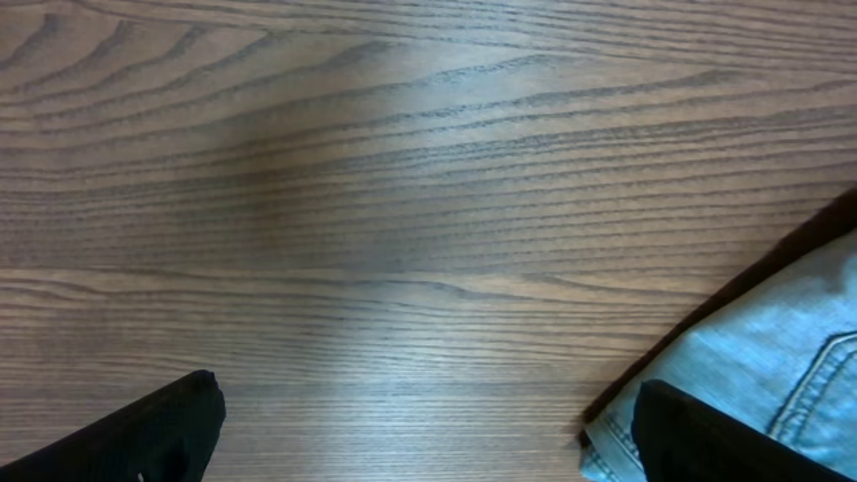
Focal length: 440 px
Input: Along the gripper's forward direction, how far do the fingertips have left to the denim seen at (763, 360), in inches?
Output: Something like 5.2 inches.
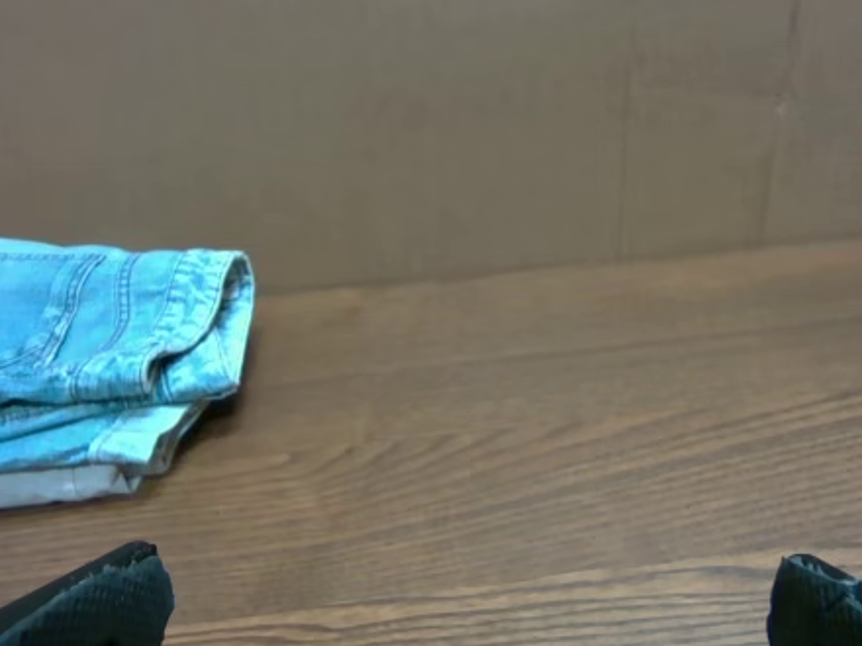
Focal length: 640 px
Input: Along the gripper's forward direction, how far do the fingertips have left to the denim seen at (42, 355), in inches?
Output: Something like 11.1 inches.
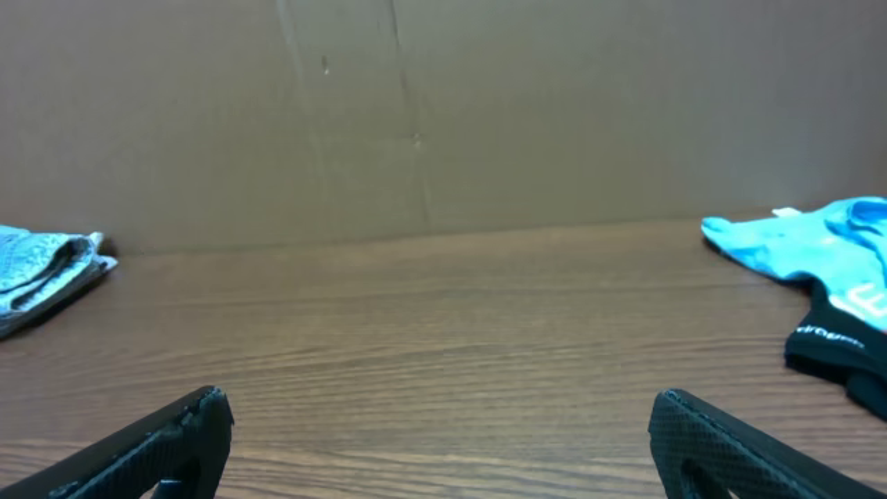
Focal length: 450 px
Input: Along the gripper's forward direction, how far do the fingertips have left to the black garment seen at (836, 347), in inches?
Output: Something like 7.5 inches.
